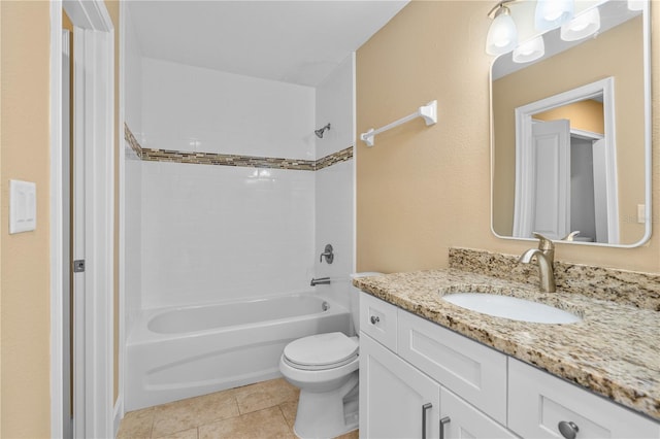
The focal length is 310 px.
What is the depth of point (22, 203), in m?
0.668
